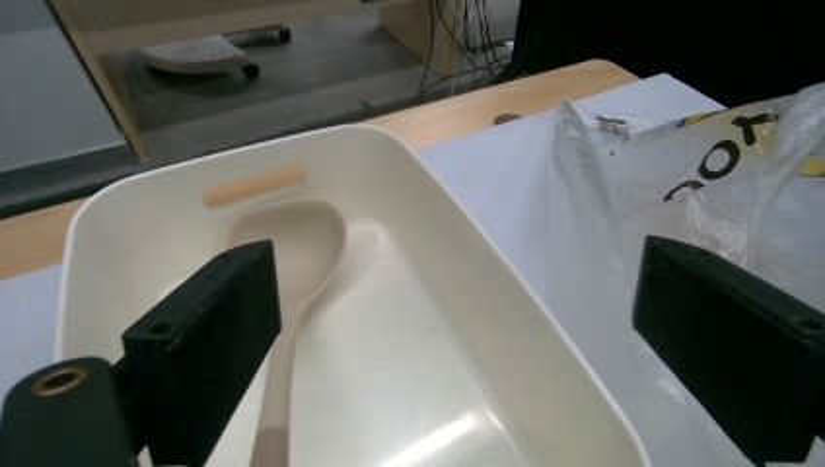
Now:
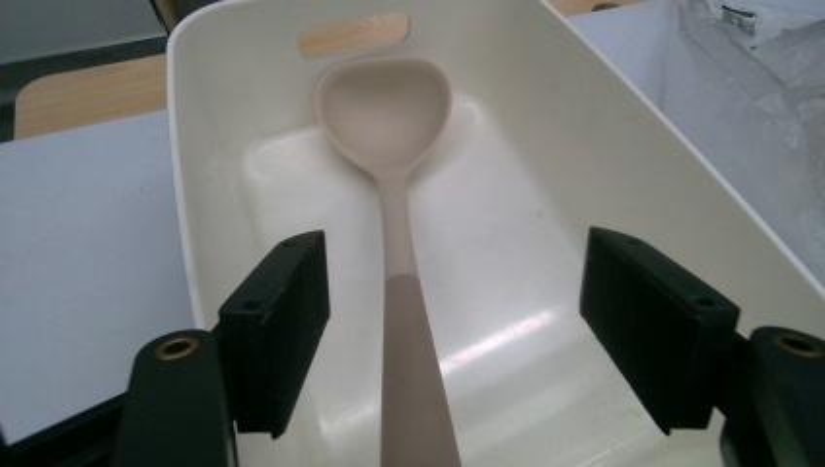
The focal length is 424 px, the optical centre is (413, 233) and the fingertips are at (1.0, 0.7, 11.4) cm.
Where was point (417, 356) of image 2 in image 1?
out of view
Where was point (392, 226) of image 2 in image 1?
[275, 371]
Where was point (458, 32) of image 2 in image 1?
[349, 173]
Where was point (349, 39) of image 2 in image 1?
[252, 188]
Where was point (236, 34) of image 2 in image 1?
[142, 200]
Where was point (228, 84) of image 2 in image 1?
[136, 241]
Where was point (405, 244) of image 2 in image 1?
[282, 393]
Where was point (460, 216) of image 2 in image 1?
[360, 339]
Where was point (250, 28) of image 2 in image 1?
[154, 193]
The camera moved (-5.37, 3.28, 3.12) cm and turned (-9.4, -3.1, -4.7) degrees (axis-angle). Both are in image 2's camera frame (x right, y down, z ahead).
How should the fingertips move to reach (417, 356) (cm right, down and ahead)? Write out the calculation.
Match in image 1: out of view, so can't triangulate
Depth ≈ 12.3 cm
Right of the camera = (x − centre x) × depth / focal length = (417 − 413) × 12.3 / 424 = 0.1 cm
Down from the camera = (y − centre y) × depth / focal length = (356 − 233) × 12.3 / 424 = 3.6 cm
Offset = (right, down, depth) − fingertips = (0.1, 3.6, 12.3) − (1.0, 0.7, 11.4) = (-0.9, 2.9, 0.9) cm
Between the fingers? no
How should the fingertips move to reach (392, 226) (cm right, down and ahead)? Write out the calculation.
Match in image 1: (275, 371)
Lens distortion: small
Corrected for the turn = (275, 371) rotated by (9.4, 3.1, 4.7) degrees = (297, 286)
Shift in x = 297 − 392 = -95 px
Pixels from centre = 297 − 413 = -116 px
Depth = (focal length × move right − pixels from centre × move ahead) / shift = (424 × (-5.37) − (-116) × 3.12) / (-95) = (-2276.88 − (-361.92)) / (-95) = -1914.96 / (-95) = 20.2 cm
Right of the camera = (x − centre x) × depth / focal length = (392 − 413) × 20.2 / 424 = -1.0 cm
Down from the camera = (y − centre y) × depth / focal length = (226 − 233) × 20.2 / 424 = -0.3 cm
Offset = (right, down, depth) − fingertips = (-1.0, -0.3, 20.2) − (1.0, 0.7, 11.4) = (-2.0, -1.0, 8.8) cm
Between the fingers? no
